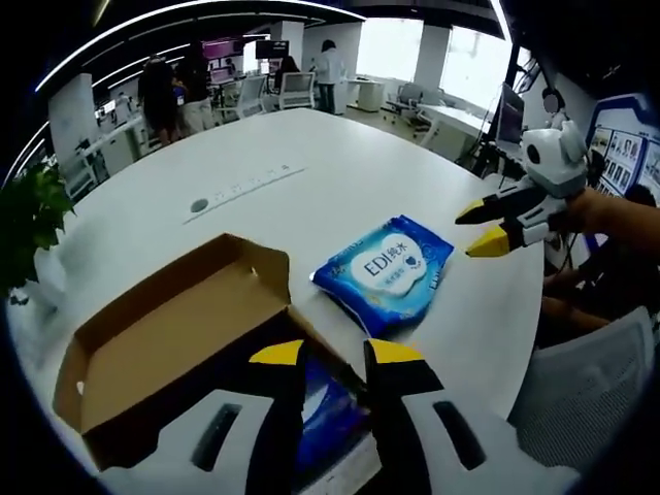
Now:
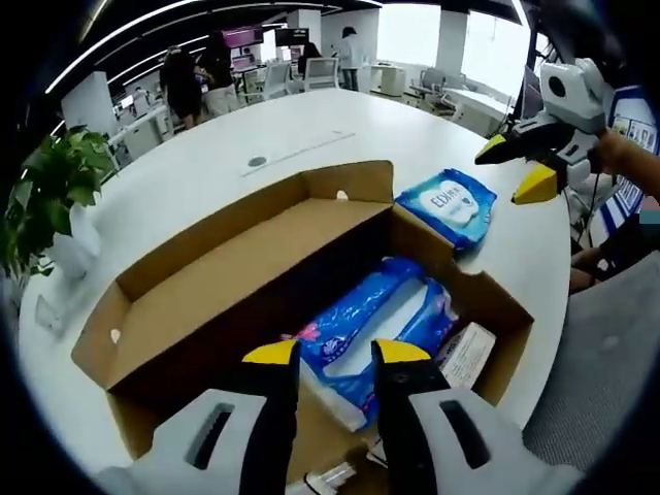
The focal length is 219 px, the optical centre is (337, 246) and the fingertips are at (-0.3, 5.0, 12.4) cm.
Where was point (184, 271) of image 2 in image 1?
[126, 333]
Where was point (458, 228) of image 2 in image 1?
[393, 301]
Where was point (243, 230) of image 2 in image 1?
[173, 296]
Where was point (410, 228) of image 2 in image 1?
[306, 336]
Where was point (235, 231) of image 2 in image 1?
[166, 297]
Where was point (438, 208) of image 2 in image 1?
[372, 277]
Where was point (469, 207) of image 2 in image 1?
[414, 270]
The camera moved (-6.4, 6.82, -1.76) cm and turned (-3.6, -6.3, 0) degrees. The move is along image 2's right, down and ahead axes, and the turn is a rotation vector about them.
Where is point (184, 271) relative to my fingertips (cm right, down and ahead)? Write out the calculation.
Same point in image 1: (126, 333)
Lens distortion: too large to triangulate
Depth ≈ 20.5 cm
Right of the camera ≈ -17.6 cm
Down from the camera ≈ 2.9 cm
Offset = (right, down, depth) - fingertips = (-17.6, 2.9, 20.5) - (-0.3, 5.0, 12.4) = (-17.3, -2.1, 8.1) cm
Would the fingertips close on that exact spot? no
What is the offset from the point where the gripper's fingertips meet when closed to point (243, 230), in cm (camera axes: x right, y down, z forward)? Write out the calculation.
Same point in image 1: (173, 296)
Lens distortion: too large to triangulate
Depth ≈ 25.6 cm
Right of the camera ≈ -11.7 cm
Down from the camera ≈ -2.0 cm
Offset = (right, down, depth) - fingertips = (-11.7, -2.0, 25.6) - (-0.3, 5.0, 12.4) = (-11.4, -7.0, 13.2) cm
Would the fingertips close on that exact spot? no
